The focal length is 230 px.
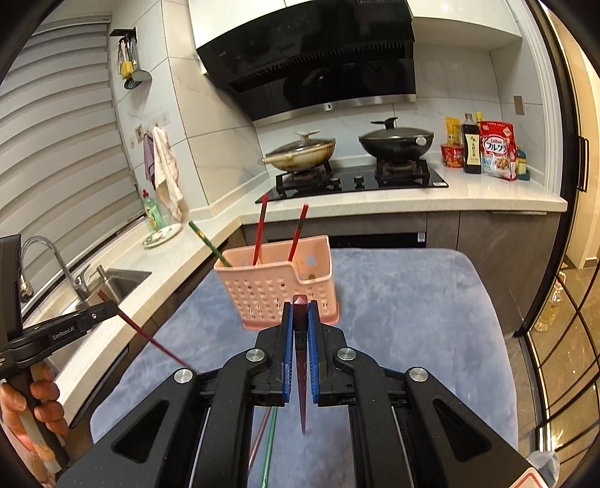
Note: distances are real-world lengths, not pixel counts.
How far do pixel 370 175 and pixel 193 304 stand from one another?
2.770 ft

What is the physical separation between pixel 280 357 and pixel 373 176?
0.952 meters

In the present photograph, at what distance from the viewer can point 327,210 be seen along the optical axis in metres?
0.756

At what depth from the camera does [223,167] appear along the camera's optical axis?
3.260 feet

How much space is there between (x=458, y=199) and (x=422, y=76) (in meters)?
0.776

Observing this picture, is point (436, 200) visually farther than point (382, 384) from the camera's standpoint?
Yes

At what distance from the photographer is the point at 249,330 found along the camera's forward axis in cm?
42.5

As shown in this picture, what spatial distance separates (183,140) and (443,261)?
3.203 ft

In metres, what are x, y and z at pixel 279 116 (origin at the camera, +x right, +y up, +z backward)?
(-0.120, 0.739, -1.112)

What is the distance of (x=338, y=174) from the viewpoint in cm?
106.3

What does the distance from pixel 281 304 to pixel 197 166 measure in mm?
739

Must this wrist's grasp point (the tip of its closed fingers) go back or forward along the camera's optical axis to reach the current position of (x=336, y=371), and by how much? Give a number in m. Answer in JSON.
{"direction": "back", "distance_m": 0.055}

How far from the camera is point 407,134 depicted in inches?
27.92

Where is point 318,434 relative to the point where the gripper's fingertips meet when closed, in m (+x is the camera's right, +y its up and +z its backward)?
(0.021, -0.200, -0.105)

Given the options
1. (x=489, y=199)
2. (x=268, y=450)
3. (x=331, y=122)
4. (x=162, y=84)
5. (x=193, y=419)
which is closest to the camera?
(x=193, y=419)

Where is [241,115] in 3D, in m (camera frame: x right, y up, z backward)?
(-0.333, 0.763, -1.103)

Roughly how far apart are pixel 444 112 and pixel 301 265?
1.158 m

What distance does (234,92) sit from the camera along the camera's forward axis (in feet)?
3.136

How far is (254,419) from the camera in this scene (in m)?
0.266

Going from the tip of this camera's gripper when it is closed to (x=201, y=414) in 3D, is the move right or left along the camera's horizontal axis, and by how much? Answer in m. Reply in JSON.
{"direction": "left", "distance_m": 0.036}

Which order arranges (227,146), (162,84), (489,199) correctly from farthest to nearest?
1. (227,146)
2. (162,84)
3. (489,199)

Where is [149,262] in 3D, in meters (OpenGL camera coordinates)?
(-0.534, -0.036, -0.691)

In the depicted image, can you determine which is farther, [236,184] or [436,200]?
[236,184]

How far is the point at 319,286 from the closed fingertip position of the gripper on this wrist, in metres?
0.231

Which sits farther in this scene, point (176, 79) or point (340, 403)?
point (176, 79)

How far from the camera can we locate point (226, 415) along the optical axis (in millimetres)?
50

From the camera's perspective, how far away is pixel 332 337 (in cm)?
9.3
